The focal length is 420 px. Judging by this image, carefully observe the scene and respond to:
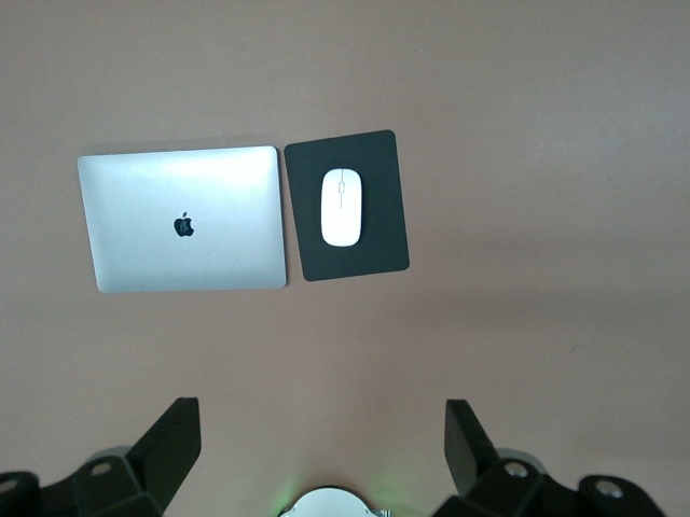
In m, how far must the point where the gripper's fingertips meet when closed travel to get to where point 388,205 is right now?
0.487

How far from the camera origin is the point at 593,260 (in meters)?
0.626

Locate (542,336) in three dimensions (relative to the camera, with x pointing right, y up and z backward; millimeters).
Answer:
(305, -115, -652)

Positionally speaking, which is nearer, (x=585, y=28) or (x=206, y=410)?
(x=585, y=28)

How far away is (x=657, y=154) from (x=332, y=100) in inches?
18.58

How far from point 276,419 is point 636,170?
2.215 ft

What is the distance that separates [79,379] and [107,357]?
68 mm

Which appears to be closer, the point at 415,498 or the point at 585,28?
the point at 585,28

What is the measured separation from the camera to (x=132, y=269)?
653 mm

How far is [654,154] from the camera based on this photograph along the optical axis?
59.4 cm

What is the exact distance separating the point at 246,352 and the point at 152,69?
0.449m

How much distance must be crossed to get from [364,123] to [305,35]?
14.7cm

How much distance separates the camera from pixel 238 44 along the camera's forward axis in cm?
58.9

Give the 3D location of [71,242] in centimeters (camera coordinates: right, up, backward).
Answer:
(-43.7, 3.2, -65.4)

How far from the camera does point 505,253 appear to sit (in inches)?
24.81

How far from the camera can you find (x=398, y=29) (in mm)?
577

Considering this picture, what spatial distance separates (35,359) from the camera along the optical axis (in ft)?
2.280

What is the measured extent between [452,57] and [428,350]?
436 mm

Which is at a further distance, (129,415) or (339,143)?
(129,415)

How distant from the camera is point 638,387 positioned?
2.172 feet

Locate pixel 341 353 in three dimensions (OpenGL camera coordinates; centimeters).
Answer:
(-1.2, -14.6, -67.1)

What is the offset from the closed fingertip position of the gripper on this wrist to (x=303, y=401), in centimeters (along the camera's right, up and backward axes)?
(-6.4, -16.6, -52.6)

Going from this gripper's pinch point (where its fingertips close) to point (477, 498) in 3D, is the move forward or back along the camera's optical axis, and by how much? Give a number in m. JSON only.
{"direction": "back", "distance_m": 0.074}

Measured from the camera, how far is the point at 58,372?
69.7cm

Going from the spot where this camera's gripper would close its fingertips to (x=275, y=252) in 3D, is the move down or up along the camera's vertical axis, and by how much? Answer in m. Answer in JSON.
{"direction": "up", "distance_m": 0.078}
